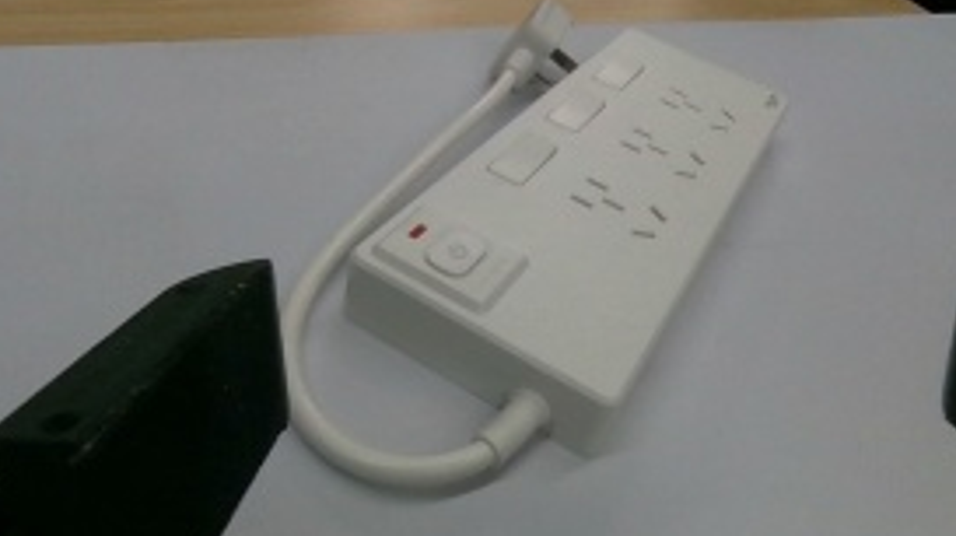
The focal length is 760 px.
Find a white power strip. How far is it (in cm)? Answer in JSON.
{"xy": [523, 278], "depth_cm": 22.2}
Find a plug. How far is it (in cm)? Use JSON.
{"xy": [534, 43], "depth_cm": 32.8}
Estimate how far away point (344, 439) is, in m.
0.189
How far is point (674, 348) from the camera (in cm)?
25.0
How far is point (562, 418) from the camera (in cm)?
20.5
